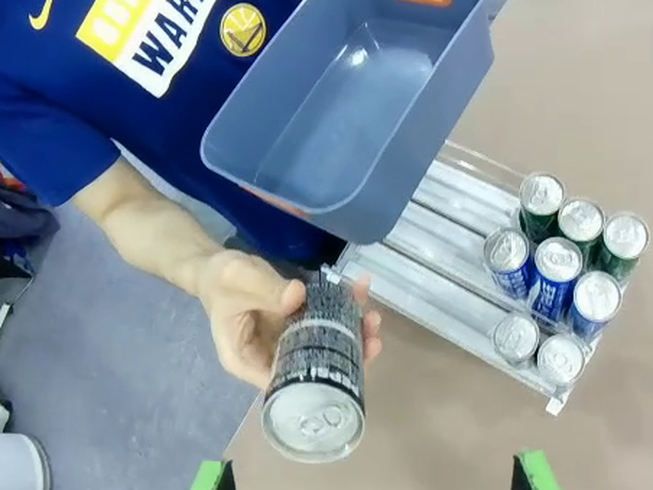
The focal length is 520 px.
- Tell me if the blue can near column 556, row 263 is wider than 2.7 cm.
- yes
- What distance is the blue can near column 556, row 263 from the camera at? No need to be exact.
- 0.53 m
